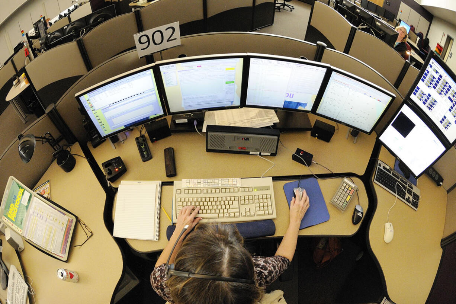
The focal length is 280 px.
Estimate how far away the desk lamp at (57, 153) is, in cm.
164.5
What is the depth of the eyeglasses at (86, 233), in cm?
145.8
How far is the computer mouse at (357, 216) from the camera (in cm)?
146.7
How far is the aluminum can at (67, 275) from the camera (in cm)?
128.1
